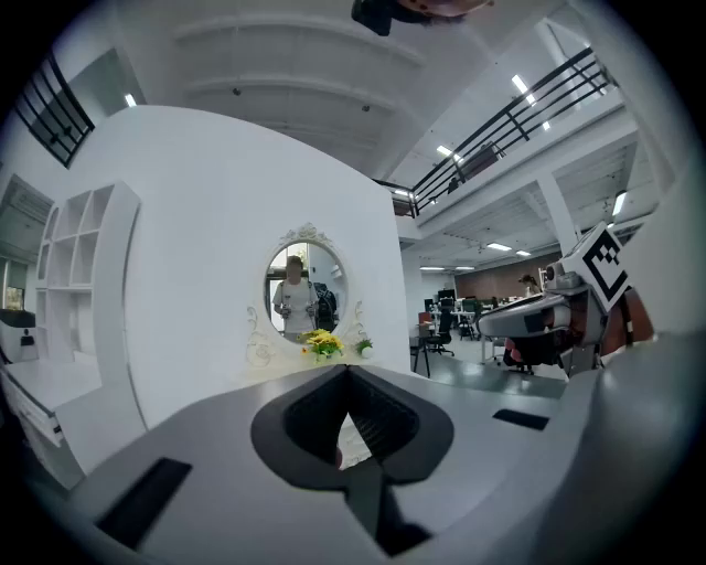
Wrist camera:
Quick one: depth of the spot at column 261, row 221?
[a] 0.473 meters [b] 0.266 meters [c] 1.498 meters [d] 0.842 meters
[d]
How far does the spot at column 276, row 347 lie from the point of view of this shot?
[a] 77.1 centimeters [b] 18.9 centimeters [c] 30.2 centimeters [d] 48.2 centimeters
[a]
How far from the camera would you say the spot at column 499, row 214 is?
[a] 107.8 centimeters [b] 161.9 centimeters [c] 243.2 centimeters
[c]
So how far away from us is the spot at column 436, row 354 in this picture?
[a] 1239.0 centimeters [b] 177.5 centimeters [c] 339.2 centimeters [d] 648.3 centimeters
[c]
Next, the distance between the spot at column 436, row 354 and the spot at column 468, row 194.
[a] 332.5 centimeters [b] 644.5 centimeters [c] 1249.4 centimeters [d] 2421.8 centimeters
[a]
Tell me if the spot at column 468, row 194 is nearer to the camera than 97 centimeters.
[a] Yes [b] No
[b]
